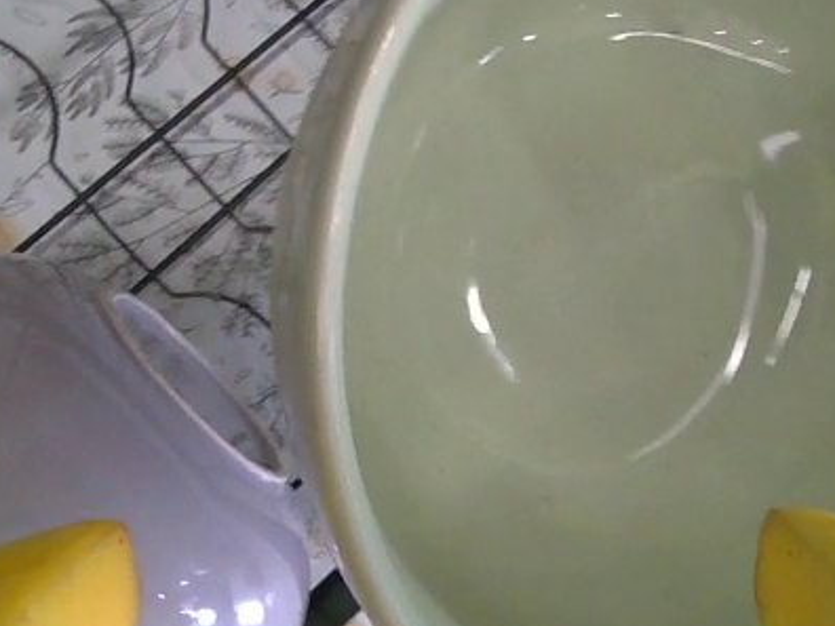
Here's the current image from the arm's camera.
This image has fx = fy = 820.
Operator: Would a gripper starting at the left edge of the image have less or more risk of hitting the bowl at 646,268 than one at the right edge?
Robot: Less
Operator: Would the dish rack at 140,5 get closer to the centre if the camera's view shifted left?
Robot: Yes
